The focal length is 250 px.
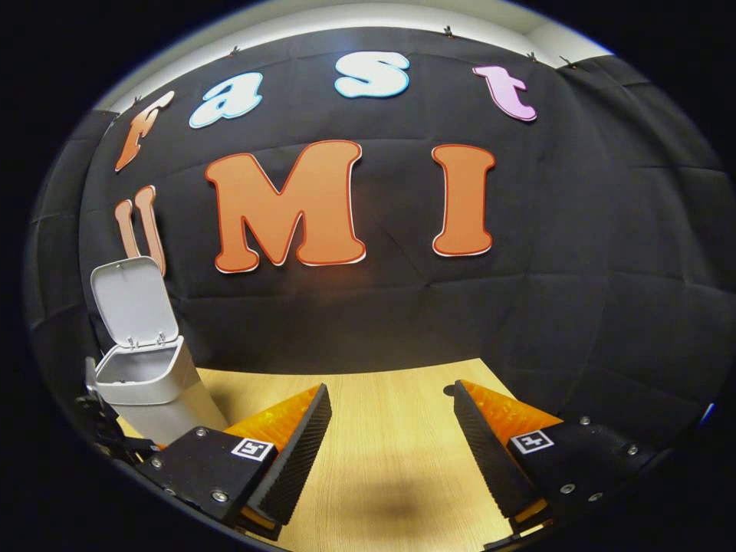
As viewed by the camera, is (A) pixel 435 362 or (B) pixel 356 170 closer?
(B) pixel 356 170

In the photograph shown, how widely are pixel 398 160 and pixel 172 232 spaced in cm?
61.0

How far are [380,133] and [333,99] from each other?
0.516 feet

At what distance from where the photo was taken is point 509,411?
0.09 metres

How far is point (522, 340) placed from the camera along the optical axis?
673 mm

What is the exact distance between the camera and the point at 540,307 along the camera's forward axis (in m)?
0.63

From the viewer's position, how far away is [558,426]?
0.190 ft

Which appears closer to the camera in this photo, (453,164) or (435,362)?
(453,164)

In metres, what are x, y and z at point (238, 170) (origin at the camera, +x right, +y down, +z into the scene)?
(-0.302, -0.276, 0.466)

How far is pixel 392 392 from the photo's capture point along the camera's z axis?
62.0 cm

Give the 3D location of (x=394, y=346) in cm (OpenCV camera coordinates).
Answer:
(7.1, 22.1, 64.9)

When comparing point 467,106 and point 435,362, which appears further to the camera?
point 435,362

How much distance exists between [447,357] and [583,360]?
2.188 feet

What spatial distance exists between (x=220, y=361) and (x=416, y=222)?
73.4cm

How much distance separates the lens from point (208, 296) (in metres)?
0.57

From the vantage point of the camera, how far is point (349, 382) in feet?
2.20

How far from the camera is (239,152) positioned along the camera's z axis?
0.46 meters

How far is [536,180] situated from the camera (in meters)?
0.51

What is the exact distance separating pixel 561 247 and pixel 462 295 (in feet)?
1.21

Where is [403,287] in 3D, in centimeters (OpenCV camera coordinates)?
(8.6, 3.0, 59.0)

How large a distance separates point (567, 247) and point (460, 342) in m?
0.48
